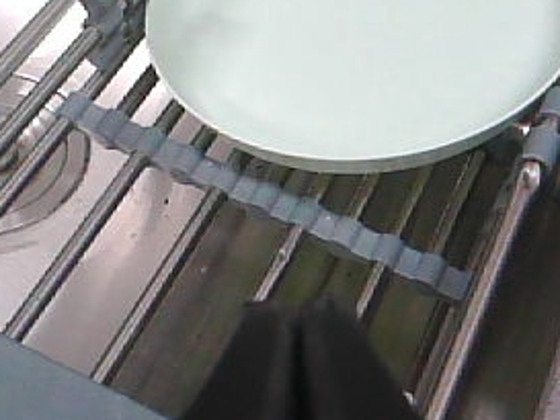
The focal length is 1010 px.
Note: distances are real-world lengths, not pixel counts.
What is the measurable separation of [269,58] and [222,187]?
5.9cm

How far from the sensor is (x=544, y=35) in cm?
39.8

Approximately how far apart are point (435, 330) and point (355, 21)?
0.141m

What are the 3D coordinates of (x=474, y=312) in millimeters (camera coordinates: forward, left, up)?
(323, -61, -32)

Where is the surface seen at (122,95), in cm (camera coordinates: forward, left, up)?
(42.8, 6.7, 4.8)

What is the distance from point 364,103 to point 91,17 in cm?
11.1

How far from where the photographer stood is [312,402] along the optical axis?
96 millimetres

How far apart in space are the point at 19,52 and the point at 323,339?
26.9 cm

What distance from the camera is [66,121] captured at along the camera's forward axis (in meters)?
0.398

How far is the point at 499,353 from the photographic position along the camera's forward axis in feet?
1.026

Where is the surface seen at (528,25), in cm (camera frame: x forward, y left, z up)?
(40.8, -10.1, 7.5)

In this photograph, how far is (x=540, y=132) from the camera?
0.352m

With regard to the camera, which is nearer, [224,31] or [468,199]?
[468,199]

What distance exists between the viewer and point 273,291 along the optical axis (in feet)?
1.267

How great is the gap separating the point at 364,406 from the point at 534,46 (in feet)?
1.083

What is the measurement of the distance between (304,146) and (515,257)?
91mm

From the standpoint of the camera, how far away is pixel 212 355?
1.292ft

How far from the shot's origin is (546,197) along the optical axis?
0.348m

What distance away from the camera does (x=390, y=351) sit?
37.1 centimetres
